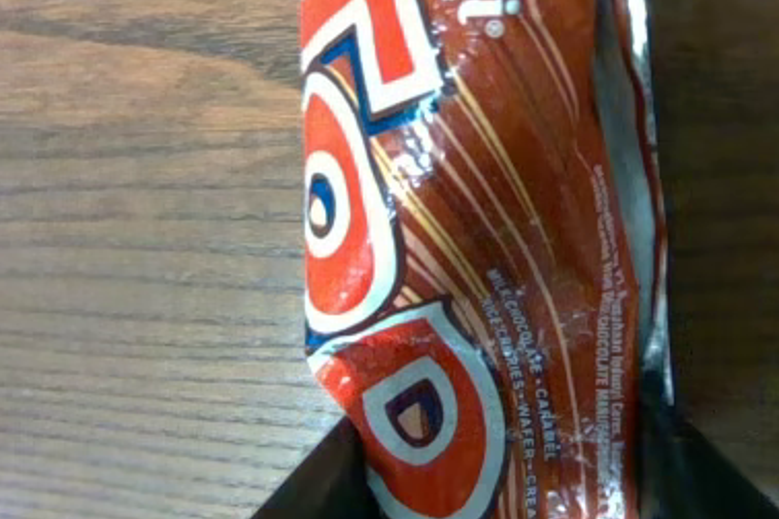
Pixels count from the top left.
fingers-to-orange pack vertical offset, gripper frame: 0.039 metres up
